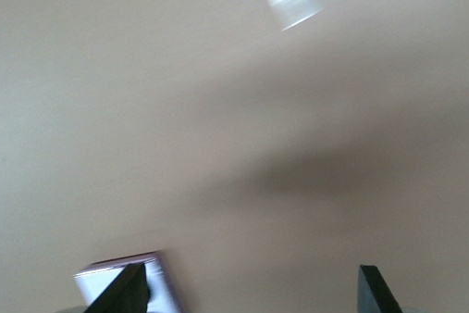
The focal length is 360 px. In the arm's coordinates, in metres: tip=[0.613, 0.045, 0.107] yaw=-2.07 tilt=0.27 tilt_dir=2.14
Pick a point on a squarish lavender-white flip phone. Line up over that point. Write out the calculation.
Squarish lavender-white flip phone: pixel (169, 304)
Where the gripper would land: (281, 172)
Gap right in the image: about -0.100 m
Gap up in the image: about -0.125 m
Image right, in the arm's axes = (cos(yaw), sin(yaw)) = (cos(-2.07), sin(-2.07)) = (-0.479, -0.878)
Image up, in the arm's axes = (-sin(yaw), cos(yaw)) = (0.878, -0.479)
Move = gap right * image right + gap up * image up = -0.100 * (-0.479, -0.878) + (-0.125) * (0.878, -0.479) = (-0.062, 0.148) m
New position = tip + move = (0.613, 0.045) + (-0.062, 0.148) = (0.551, 0.193) m
Distance to move = sqrt((-0.062)^2 + 0.148^2) = 0.160 m
Lined up before moving (within 0.02 m)? 0.160 >= 0.02, so no
